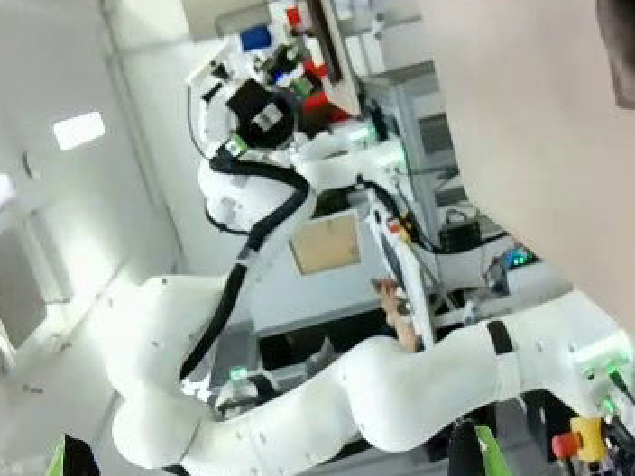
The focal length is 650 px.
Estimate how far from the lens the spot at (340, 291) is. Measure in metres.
6.398

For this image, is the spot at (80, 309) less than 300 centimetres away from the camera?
Nope

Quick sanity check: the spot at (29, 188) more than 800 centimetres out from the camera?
Nope

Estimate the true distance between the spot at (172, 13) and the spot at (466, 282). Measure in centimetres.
401.7

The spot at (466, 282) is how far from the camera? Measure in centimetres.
277.6

